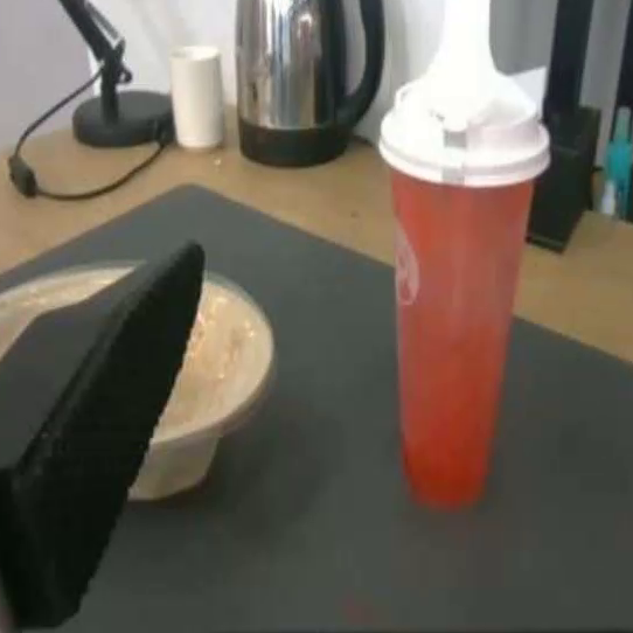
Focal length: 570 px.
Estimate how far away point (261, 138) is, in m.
0.753
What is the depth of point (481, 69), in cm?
25.7
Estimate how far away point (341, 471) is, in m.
0.377
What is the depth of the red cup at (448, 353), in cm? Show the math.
True span ≈ 16.8 cm
Opposite edges: (437, 505), (462, 185)
Apparent span = √((462 - 437)² + (505 - 185)²) = 321 px
Depth = focal length · true span / apparent span = 570 · 16.8 / 321 = 29.8 cm
